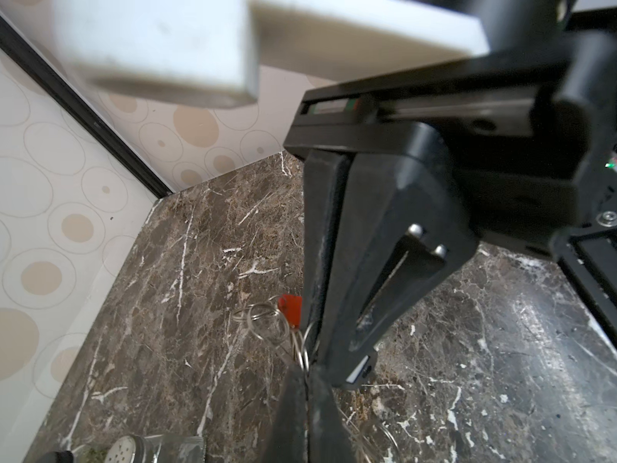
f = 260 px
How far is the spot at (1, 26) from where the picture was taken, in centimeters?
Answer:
About 46.1 cm.
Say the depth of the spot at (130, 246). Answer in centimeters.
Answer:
Maybe 63.1 cm.
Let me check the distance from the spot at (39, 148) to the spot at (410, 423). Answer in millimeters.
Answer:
Somewhere around 746 mm.
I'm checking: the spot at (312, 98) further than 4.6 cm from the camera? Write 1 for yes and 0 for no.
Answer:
1
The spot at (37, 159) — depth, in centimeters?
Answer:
Around 49.4 cm.
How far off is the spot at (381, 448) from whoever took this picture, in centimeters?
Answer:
The camera is 22.3 cm from the spot at (381, 448).
